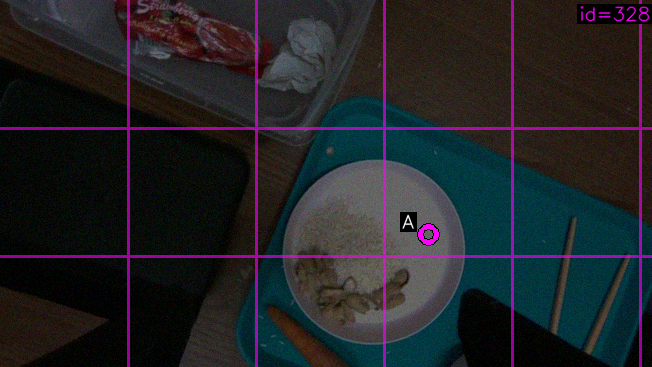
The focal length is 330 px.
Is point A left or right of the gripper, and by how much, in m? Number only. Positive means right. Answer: 0.108
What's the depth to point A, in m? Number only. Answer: 0.353
